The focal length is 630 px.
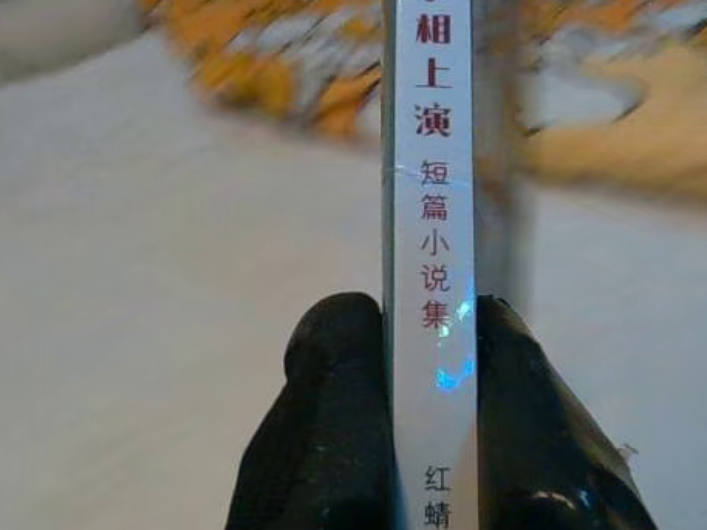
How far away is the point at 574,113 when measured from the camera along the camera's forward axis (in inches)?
20.82

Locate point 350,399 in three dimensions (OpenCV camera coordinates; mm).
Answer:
(0, 15, 70)

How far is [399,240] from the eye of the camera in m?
0.077

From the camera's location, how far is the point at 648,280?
0.410 m

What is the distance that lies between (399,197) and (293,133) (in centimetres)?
62.8

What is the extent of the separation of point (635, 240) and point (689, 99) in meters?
0.158

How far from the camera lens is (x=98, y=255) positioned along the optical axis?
567 millimetres

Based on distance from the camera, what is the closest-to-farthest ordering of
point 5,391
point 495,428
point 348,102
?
point 495,428, point 5,391, point 348,102

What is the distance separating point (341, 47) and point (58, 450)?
64.3cm

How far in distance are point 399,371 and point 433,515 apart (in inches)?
0.63

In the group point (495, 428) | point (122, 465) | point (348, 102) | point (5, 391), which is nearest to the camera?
point (495, 428)

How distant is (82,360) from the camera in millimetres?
454

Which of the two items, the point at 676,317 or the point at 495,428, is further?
the point at 676,317

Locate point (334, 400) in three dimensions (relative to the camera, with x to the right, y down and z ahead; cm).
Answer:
(-0.2, 1.5, 6.9)

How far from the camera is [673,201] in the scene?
452 millimetres

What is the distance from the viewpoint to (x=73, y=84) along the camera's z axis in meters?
0.976

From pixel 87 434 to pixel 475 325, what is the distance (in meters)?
0.383

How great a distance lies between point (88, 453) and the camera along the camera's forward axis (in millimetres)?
384

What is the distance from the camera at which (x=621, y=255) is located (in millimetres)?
432

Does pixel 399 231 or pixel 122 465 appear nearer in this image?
pixel 399 231

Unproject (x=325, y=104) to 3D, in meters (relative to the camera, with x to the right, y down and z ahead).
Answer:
(-0.028, -0.163, 0.644)

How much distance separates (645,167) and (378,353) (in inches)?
17.42

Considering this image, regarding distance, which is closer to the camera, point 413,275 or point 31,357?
point 413,275
